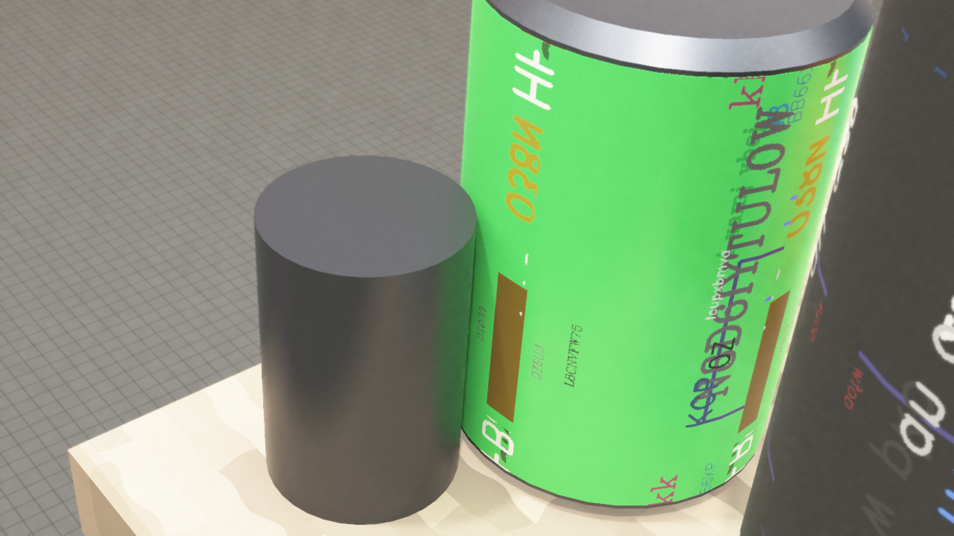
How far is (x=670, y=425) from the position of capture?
0.248 metres

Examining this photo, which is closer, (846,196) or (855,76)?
(846,196)

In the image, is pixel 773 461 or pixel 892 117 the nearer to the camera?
pixel 892 117

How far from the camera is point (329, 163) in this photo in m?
0.252

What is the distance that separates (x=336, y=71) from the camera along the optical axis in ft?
7.314

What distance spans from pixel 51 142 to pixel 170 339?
552 mm

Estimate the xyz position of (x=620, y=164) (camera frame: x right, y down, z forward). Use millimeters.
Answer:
(25, -18, 214)

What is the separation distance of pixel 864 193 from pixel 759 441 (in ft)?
0.462

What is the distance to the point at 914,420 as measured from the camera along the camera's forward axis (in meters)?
0.141

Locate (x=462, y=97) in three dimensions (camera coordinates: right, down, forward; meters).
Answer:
(-0.026, -0.300, 2.179)

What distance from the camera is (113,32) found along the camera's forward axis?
230.0cm

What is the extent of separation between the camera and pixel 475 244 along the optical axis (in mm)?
248

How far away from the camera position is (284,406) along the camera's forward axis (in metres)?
0.247

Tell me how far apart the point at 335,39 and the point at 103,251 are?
76.7 cm

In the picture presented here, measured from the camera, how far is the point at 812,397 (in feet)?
0.531

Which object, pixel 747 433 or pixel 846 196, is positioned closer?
pixel 846 196

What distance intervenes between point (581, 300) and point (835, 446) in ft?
0.270

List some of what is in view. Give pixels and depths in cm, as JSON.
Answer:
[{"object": "cylinder", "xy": [363, 334], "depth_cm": 22.9}]
